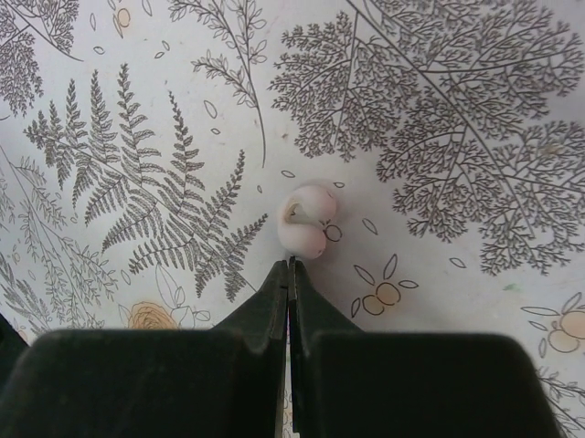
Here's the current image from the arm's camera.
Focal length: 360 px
(1) please estimate depth for the small white earbud seen at (307,222)
Reply in plain English.
Solution: It's about 14.4cm away.
(2) please estimate depth for the point at (225,99)
Reply in plain English.
Solution: It's about 14.6cm away.
(3) please estimate depth for the point at (97,277)
Reply in plain English.
Solution: It's about 21.0cm away.
(4) please estimate depth for the point at (545,342)
Reply in plain English.
Solution: It's about 12.0cm away.
(5) please estimate depth for the point at (212,141)
Reply in plain English.
Solution: It's about 15.4cm away.
(6) please estimate depth for the point at (566,290)
Reply in plain English.
Solution: It's about 11.4cm away.
(7) What's the z-distance of the point at (328,94) from the camera? Reply in plain English.
Solution: 12.9cm, roughly.
